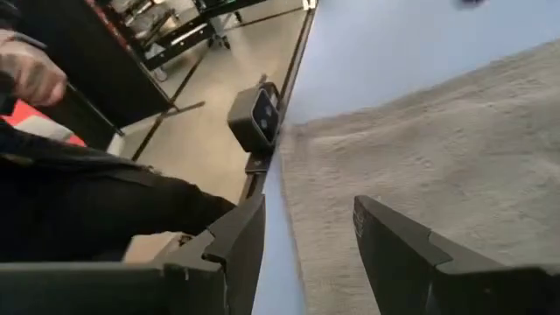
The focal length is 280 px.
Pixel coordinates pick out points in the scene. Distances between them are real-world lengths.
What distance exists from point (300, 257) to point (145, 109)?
6.817 feet

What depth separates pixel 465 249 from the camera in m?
0.07

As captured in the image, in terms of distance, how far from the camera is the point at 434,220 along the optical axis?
185 millimetres

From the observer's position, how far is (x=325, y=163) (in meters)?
0.26

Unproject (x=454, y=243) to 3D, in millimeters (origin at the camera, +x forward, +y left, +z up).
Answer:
(68, -42, -21)

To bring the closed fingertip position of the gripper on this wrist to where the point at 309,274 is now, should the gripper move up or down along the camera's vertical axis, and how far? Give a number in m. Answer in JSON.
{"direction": "down", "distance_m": 0.062}

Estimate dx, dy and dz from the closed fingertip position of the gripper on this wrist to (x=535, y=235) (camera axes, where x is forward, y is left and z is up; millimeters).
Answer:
(52, -136, -26)

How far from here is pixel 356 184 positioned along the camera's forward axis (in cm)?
23.2

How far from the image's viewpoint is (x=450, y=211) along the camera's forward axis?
18.6 centimetres

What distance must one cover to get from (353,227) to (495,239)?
86 mm

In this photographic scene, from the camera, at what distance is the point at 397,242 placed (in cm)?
7.2

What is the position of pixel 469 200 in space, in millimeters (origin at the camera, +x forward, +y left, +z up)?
(187, -125, -28)

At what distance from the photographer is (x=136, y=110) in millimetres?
1987

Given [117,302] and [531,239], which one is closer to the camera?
[117,302]

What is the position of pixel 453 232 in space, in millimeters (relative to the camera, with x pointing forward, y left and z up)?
(177, -109, -46)

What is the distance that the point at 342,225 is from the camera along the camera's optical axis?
21.4cm

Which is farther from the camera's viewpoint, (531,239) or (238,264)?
(531,239)

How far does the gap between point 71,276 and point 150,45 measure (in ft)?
9.13

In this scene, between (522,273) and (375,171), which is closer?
(522,273)

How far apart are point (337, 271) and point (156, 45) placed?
2.68m

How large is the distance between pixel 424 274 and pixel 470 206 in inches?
6.04

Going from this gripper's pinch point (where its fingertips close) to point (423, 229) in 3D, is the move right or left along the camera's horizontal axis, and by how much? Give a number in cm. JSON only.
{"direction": "right", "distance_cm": 2.8}

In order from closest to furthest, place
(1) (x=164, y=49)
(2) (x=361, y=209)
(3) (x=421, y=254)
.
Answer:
1. (3) (x=421, y=254)
2. (2) (x=361, y=209)
3. (1) (x=164, y=49)

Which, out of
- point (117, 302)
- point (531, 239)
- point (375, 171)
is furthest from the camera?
point (375, 171)

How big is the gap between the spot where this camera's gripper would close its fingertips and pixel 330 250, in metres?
0.11

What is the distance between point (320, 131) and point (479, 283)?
0.786ft

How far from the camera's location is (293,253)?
21.3cm
